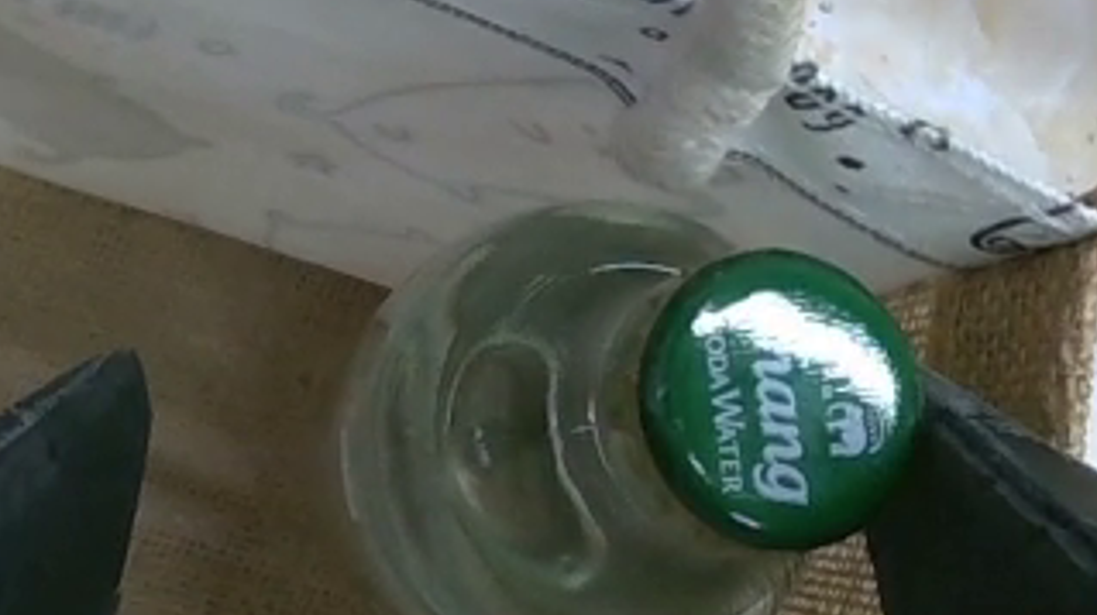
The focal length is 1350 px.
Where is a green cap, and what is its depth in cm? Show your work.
Pixel: (778, 393)
Edges: (657, 318), (894, 476)
Apparent size = √((894 - 657)² + (476 - 318)²) = 285 px
True size ≈ 2.5 cm
Distance = focal length · true size / apparent size = 1350 · 2.5 / 285 = 11.8 cm
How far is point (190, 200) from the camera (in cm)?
25.9
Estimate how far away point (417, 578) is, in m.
0.168
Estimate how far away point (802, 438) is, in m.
0.117
